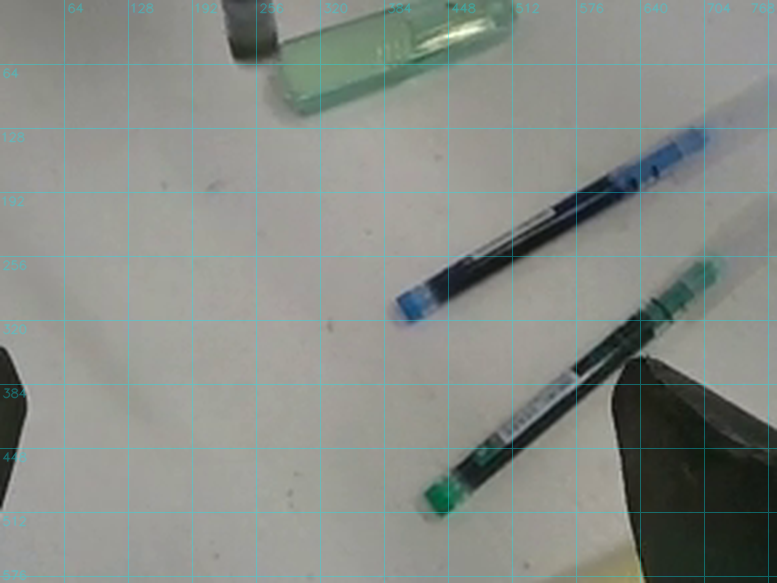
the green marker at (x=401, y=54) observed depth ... 0.358 metres
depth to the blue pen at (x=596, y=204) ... 0.334 metres
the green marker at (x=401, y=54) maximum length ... 0.084 metres
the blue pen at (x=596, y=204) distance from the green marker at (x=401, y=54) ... 0.084 metres
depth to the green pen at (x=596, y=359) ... 0.318 metres
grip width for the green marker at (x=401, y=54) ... 0.025 metres
